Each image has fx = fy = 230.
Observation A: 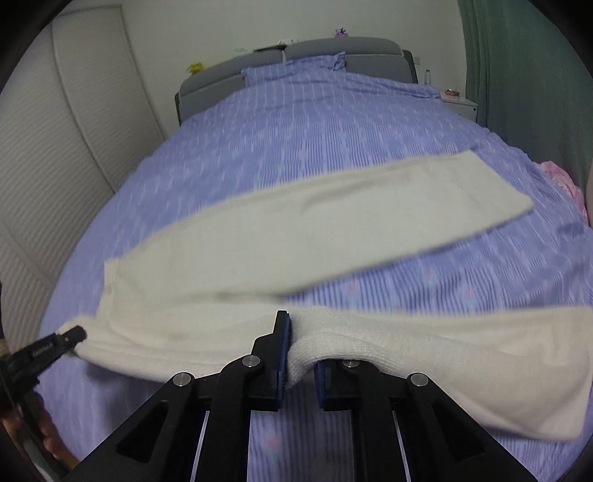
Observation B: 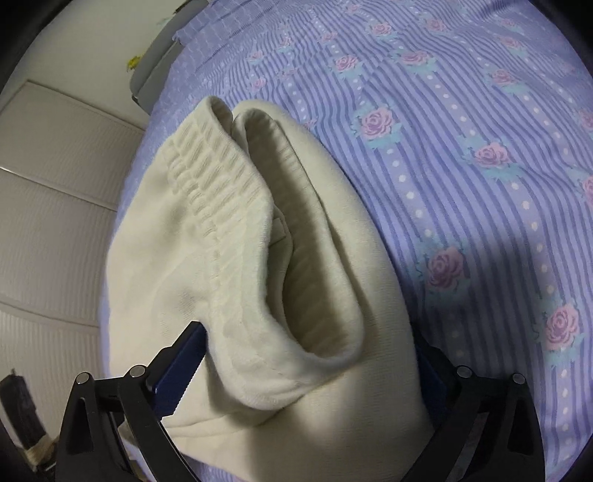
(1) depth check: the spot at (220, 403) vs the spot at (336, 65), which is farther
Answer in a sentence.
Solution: Of the spot at (220, 403) and the spot at (336, 65), the more distant from the viewpoint is the spot at (336, 65).
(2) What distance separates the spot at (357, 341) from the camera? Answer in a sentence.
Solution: The estimated depth of the spot at (357, 341) from the camera is 83 mm.
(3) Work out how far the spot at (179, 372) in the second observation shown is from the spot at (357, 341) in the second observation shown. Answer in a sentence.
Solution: The distance from the spot at (179, 372) in the second observation shown to the spot at (357, 341) in the second observation shown is 77 mm.
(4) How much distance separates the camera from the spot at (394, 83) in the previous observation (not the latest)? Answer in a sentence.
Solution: The picture puts the spot at (394, 83) in the previous observation (not the latest) at a depth of 979 mm.
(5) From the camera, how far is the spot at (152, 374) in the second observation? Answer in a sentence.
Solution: The range from the camera to the spot at (152, 374) in the second observation is 68 mm.
